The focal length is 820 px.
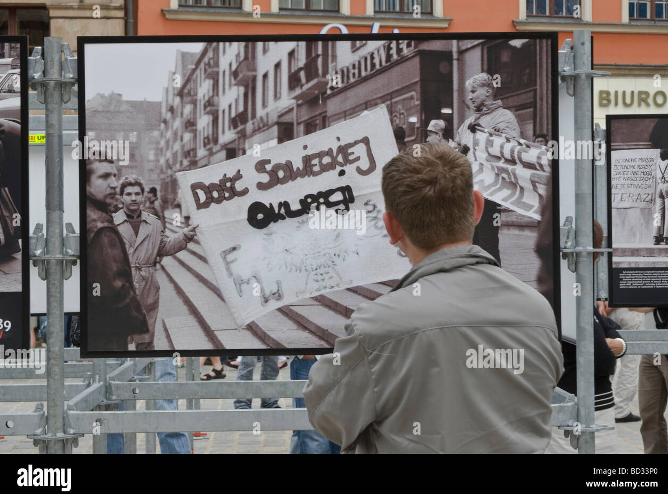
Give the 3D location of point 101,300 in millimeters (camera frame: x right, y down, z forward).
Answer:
(-933, 215, 3299)

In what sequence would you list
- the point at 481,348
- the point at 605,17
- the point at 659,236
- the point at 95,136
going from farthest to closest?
1. the point at 605,17
2. the point at 659,236
3. the point at 95,136
4. the point at 481,348

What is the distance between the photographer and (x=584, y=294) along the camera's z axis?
3.34 metres

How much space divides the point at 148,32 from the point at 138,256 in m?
13.6

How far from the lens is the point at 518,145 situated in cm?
334

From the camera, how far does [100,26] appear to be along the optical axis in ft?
50.1

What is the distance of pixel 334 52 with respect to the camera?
335cm

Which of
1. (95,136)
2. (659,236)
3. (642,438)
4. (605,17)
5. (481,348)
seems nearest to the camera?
(481,348)

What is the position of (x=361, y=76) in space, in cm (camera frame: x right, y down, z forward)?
(11, -70, 336)

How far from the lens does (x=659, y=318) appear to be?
547 centimetres

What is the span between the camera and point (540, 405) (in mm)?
1890

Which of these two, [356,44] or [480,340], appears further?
[356,44]

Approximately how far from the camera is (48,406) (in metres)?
3.32

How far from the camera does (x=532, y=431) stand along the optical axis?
1.88 metres

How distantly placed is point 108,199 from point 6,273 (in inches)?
20.1

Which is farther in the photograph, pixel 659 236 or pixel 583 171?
pixel 659 236

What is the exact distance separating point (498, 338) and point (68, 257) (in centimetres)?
204

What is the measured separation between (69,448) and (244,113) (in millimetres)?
1540

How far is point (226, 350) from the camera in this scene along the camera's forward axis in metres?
3.34

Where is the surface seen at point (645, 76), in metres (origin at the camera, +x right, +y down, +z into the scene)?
(6.50, -3.55, 17.06)

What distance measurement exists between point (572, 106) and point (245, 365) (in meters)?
4.83

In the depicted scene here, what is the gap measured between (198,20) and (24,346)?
45.1 ft

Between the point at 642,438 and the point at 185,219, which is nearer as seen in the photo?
the point at 185,219
